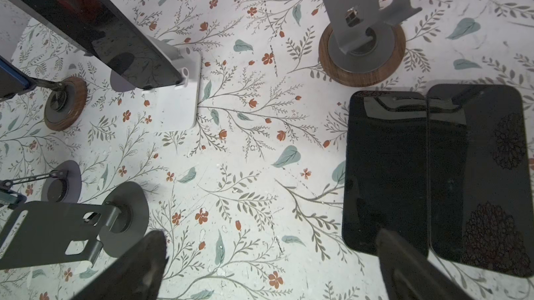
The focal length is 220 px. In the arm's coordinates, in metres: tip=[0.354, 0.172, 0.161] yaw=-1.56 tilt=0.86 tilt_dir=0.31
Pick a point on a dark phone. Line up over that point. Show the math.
Dark phone: pixel (481, 201)
Where the gripper would land: (317, 218)
Gap right in the image ~ 0.138 m
Gap up in the image ~ 0.014 m
Image right, in the arm's axes = (cos(yaw), sin(yaw)) = (cos(-1.56), sin(-1.56)) = (0.011, -1.000)
Image up, in the arm's axes = (-sin(yaw), cos(yaw)) = (1.000, 0.011)
Move = gap right * image right + gap up * image up = 0.138 * (0.011, -1.000) + 0.014 * (1.000, 0.011) = (0.016, -0.138) m
Target = tip + move = (0.354, 0.172) + (0.016, -0.138) = (0.370, 0.034) m
Distance to move = sqrt(0.016**2 + (-0.138)**2) = 0.139 m
Lined up before moving (within 0.02 m)? 0.139 >= 0.02, so no
